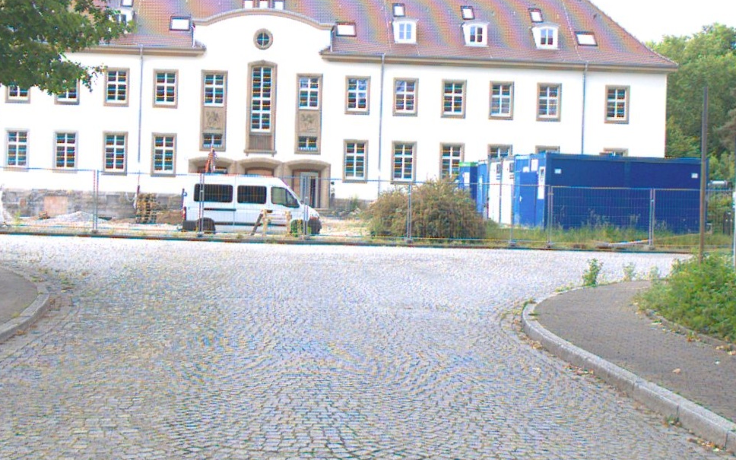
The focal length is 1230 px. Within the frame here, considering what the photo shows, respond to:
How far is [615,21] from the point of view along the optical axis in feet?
261

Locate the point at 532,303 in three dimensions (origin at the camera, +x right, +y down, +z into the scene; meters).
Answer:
(2.41, 1.03, 18.24)

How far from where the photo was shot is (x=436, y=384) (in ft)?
33.7

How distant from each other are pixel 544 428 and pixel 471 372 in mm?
2630

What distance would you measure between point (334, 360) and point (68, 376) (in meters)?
2.46

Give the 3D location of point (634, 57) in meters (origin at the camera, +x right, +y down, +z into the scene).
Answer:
(16.44, -10.21, 76.63)

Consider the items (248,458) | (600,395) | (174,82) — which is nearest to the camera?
(248,458)

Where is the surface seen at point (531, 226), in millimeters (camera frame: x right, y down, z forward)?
(5864, -115, 44514)

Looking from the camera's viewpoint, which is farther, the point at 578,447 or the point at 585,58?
the point at 585,58

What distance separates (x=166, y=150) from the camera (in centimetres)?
7454

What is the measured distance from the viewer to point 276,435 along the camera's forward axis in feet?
25.6

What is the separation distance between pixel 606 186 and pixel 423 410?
37288 millimetres

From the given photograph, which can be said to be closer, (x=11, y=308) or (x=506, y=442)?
(x=506, y=442)

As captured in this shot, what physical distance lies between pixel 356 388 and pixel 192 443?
253 centimetres

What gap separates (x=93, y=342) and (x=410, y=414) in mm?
5077

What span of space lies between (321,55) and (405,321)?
60.7 meters

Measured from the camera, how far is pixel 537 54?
75.9m

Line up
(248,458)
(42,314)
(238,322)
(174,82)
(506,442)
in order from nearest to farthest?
(248,458) < (506,442) < (238,322) < (42,314) < (174,82)

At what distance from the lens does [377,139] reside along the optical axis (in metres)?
75.5

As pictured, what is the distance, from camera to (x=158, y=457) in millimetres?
7243

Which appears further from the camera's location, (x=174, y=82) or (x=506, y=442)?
(x=174, y=82)

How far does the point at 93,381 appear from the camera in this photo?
10004 millimetres

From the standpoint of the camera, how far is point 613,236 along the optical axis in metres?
43.8
